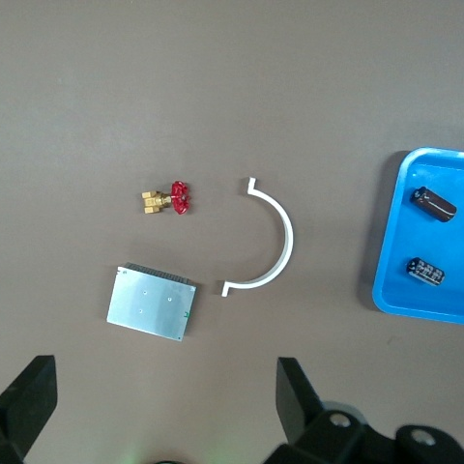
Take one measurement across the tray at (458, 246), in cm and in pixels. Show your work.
Actual size ≈ 26.0 cm
Edge pixels: (432, 318), (457, 152)
Size in the image = √((457 − 432)² + (318 − 152)²) = 168 px
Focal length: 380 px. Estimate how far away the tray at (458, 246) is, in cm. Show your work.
Depth = focal length × actual size ÷ size in the image = 380 × 26.0 ÷ 168 = 58.8 cm
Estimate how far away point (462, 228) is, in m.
0.597
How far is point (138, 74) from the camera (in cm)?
59.3
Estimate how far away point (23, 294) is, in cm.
66.5
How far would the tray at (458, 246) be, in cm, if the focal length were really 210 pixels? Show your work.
Depth = focal length × actual size ÷ size in the image = 210 × 26.0 ÷ 168 = 32.5 cm
